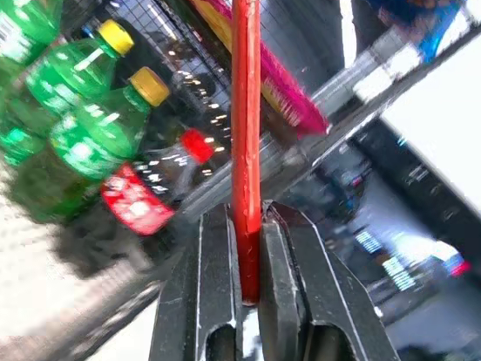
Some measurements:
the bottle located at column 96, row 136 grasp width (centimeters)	5.4
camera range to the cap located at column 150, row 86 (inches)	10.5
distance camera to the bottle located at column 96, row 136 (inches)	10.0
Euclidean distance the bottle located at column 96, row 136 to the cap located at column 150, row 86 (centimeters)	5.7
